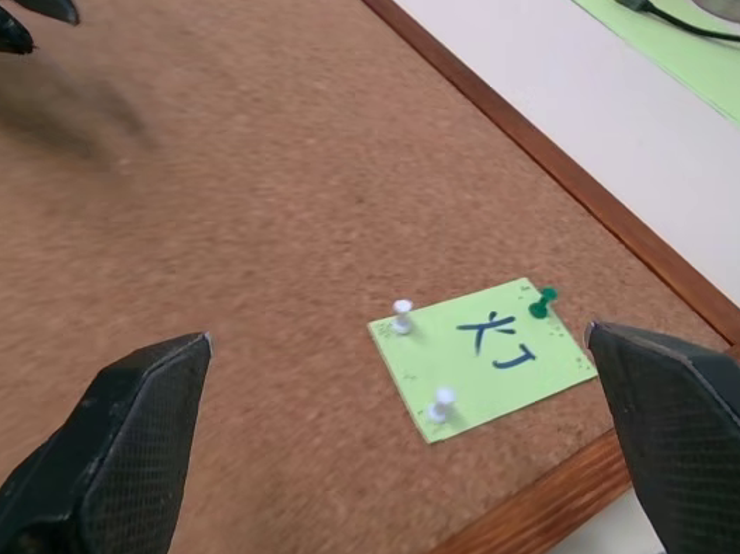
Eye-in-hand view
camera-to-point at (274, 427) distance (mm) = 176
the point at (626, 62) observed depth (mm) = 384
distance from camera to the point at (121, 498) (mm) = 65
